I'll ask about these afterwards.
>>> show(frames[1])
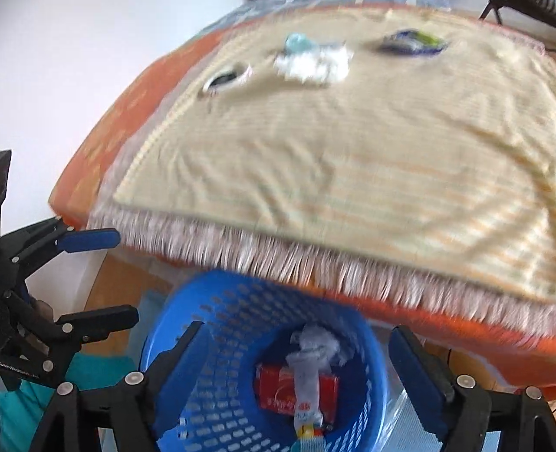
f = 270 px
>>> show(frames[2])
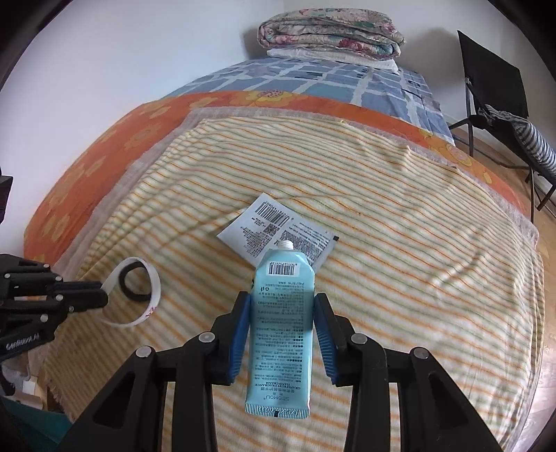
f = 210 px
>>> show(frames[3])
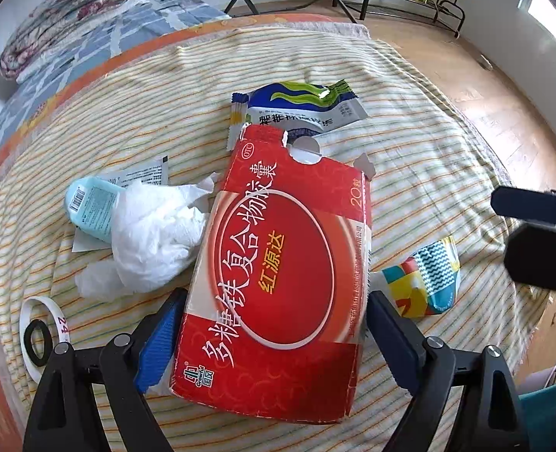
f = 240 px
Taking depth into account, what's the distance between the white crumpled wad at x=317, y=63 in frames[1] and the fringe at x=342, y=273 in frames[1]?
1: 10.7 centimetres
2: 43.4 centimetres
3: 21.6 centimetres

3

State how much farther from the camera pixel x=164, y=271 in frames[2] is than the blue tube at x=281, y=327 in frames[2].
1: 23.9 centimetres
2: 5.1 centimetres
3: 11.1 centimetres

2

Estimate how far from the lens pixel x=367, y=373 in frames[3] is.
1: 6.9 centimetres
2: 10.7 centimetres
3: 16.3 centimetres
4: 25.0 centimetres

2

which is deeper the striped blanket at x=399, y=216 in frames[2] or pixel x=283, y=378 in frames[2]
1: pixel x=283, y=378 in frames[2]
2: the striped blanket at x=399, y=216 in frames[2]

2

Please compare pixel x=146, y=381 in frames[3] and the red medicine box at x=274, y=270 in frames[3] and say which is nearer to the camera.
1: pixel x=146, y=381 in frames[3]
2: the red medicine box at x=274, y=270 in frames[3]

1

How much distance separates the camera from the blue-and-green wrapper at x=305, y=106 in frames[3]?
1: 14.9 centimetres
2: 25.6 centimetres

1

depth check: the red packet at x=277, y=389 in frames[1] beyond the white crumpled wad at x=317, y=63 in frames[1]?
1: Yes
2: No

1

